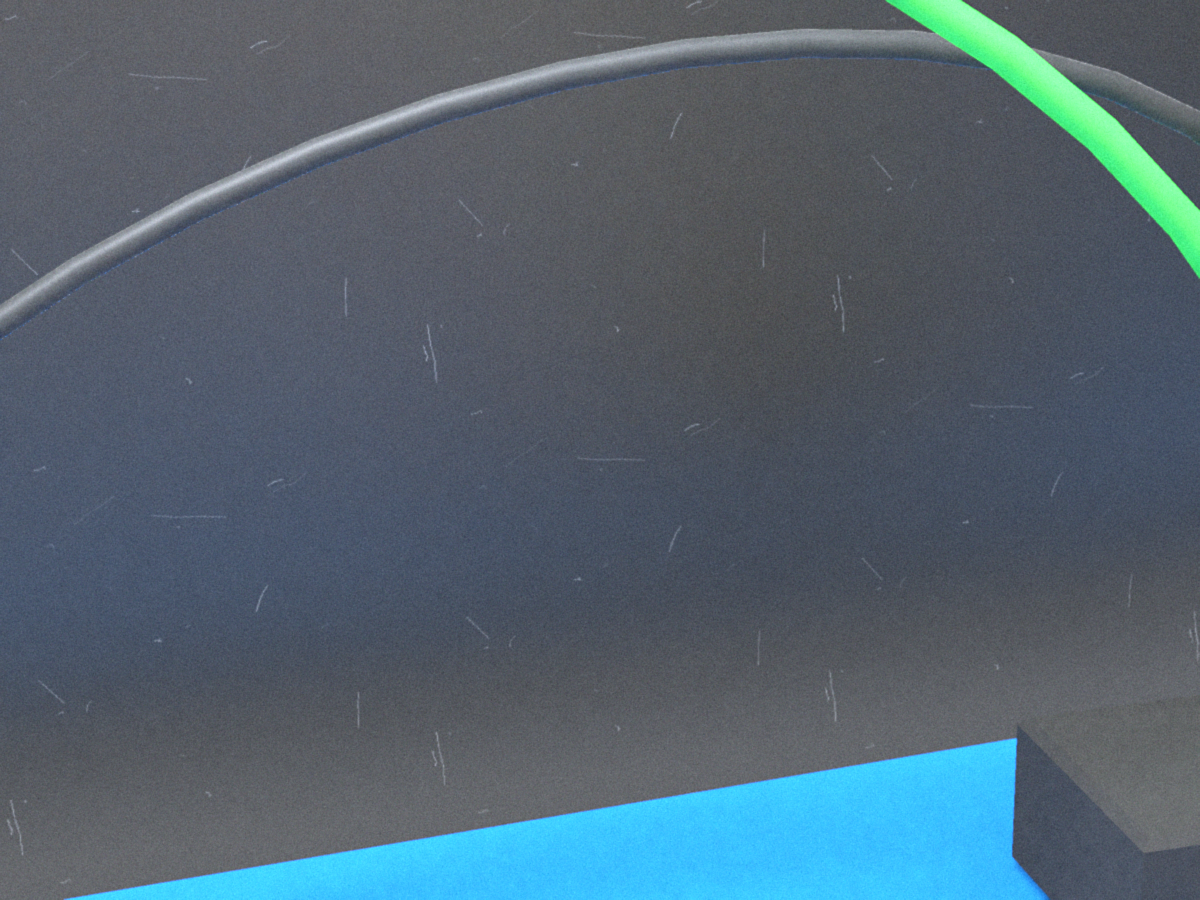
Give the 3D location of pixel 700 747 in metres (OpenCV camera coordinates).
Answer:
(0.023, 0.067, 0.803)

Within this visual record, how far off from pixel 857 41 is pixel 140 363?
18.8 cm

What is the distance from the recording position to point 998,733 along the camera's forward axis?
831 mm

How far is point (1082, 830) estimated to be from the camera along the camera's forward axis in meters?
0.672

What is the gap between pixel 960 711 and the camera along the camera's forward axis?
825 mm

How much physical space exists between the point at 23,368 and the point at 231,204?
0.135 meters

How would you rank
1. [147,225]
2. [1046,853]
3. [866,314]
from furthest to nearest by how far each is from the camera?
1. [866,314]
2. [1046,853]
3. [147,225]

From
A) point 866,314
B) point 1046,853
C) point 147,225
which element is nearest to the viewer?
point 147,225

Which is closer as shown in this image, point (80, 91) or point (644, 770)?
point (80, 91)

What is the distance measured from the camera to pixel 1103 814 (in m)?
0.662

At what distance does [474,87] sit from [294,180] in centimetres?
13.2

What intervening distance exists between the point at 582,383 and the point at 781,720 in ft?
0.325

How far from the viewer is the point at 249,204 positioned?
722 mm

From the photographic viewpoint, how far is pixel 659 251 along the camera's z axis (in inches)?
29.86

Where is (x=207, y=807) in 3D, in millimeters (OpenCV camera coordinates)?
(-84, 77, 764)

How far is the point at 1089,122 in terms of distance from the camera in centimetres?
59.8

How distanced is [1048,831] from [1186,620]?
163 millimetres

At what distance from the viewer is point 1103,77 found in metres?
0.618

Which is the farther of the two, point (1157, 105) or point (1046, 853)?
point (1046, 853)

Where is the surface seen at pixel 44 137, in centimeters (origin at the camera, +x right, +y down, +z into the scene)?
(-11.0, -6.2, 70.3)

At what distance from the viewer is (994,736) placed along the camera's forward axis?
831 mm

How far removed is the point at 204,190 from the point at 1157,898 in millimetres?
217

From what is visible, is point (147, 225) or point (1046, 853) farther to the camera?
point (1046, 853)
